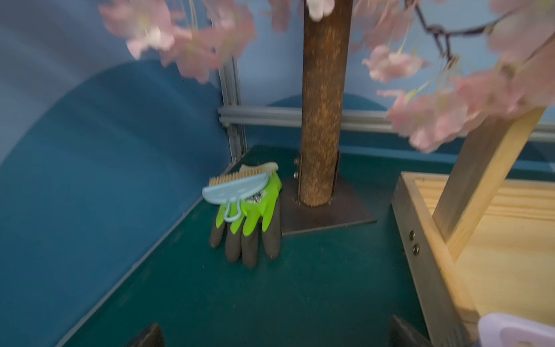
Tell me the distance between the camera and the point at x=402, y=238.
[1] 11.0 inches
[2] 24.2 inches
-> 1
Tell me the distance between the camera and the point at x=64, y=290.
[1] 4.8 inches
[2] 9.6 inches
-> 2
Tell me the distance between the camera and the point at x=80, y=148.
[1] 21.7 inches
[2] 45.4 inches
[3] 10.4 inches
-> 3
